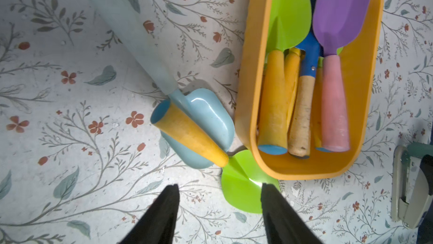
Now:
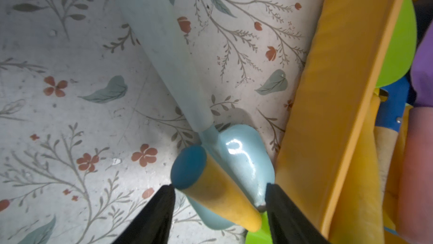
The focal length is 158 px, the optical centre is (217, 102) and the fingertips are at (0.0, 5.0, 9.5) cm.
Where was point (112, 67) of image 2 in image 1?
[104, 60]
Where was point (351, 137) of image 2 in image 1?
[257, 75]
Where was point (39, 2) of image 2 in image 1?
[52, 25]
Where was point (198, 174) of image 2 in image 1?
[165, 111]
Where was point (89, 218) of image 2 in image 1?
[102, 167]
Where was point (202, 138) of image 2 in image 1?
[171, 98]
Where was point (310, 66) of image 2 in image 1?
[245, 41]
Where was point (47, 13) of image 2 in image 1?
[58, 30]
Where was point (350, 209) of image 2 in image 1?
[264, 118]
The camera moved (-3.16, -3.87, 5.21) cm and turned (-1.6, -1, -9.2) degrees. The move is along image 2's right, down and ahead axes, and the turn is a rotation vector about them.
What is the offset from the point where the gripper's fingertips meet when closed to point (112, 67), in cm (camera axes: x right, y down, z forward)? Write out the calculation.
In image 1: (104, 60)
Lens distortion: small
With the camera's turn undone = (104, 60) rotated by (1.6, 1, 9.2) degrees = (116, 38)
Parallax in y = 38 - 67 = -29 px
Pixels from centre = 38 - 102 = -64 px
Depth = (focal length * move down - pixels from centre * move ahead) / parallax = (158 * (-3.87) - (-64) * 5.21) / (-29) = (-611.46 - (-333.44)) / (-29) = -278.02 / (-29) = 9.6 cm
Right of the camera = (x - centre x) * depth / focal length = (112 - 217) * 9.6 / 158 = -6.4 cm
Down from the camera = (y - centre y) * depth / focal length = (67 - 102) * 9.6 / 158 = -2.1 cm
From the fingertips = (right, down, depth) - fingertips = (-6.4, -2.1, 9.6) - (0.0, 5.0, 9.5) = (-6.4, -7.1, 0.1) cm
Between the fingers? no
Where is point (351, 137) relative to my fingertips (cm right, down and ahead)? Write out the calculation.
In image 1: (257, 75)
Lens distortion: small
With the camera's turn undone = (257, 75) rotated by (1.6, 1, 9.2) degrees = (264, 77)
Parallax in x = 264 - 351 = -87 px
Pixels from centre = 264 - 217 = 47 px
Depth = (focal length * move right - pixels from centre * move ahead) / parallax = (158 * (-3.16) - 47 * 5.21) / (-87) = (-499.28 - 244.87) / (-87) = -744.15 / (-87) = 8.6 cm
Right of the camera ~ 7.3 cm
Down from the camera ~ 1.7 cm
From the fingertips = (right, down, depth) - fingertips = (7.3, 1.7, 8.6) - (0.0, 5.0, 9.5) = (7.3, -3.3, -0.9) cm
Between the fingers? no
